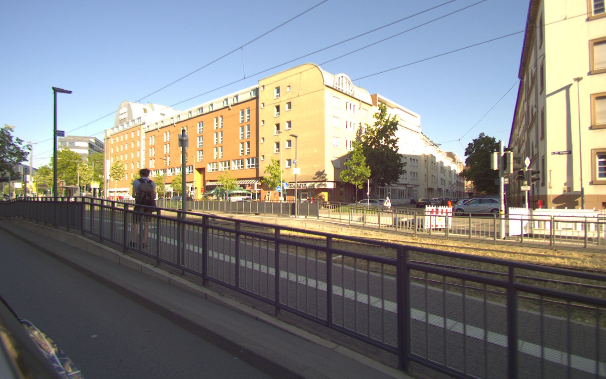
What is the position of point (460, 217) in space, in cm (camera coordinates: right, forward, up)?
(552, 1074, -96)

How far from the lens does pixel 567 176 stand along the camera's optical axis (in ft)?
62.5

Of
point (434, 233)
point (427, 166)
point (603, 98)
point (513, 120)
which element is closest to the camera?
point (434, 233)

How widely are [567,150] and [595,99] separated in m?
3.05

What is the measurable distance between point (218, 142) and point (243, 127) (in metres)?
7.60

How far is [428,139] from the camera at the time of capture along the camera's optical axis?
260 ft

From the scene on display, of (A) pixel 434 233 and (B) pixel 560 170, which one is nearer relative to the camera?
(A) pixel 434 233

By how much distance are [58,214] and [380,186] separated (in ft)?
137

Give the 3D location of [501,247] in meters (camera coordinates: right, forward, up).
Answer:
(6.12, 9.51, -1.73)

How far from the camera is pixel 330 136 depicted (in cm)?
4244

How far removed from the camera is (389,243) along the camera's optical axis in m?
10.5

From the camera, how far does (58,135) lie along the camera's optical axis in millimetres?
10933

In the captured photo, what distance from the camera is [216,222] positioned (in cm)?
1845

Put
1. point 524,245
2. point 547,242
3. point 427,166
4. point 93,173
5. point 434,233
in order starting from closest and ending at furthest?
point 524,245
point 547,242
point 434,233
point 93,173
point 427,166

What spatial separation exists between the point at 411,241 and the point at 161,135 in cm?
7449

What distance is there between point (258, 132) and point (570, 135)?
1534 inches

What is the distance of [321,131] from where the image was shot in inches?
1645

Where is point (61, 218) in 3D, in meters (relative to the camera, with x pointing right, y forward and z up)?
(-7.07, 9.39, -0.86)

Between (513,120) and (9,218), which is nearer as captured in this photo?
(9,218)

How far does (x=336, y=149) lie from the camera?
143ft

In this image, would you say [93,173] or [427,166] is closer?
[93,173]

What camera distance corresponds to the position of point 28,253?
8019mm

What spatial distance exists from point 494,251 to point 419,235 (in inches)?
124
